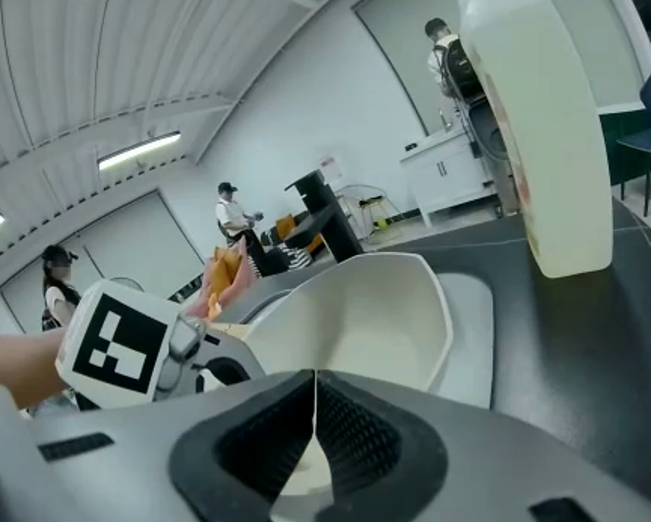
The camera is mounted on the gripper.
Can you estimate how far the point at (178, 201) is from the pan seen at (365, 313) (m)?

approximately 5.11 metres

Depth check: is the point at (198, 79) in front of the pan seen at (365, 313) from the camera's point of view? Write 1 for yes and 0 for no.

0

The point at (354, 153) from the point at (198, 79), distance (m)?

approximately 2.47 metres

What's the range from the camera to the point at (178, 201) (m)?

approximately 4.17 metres

How far back from the lens is the point at (452, 136) (m)?

approximately 1.83 metres

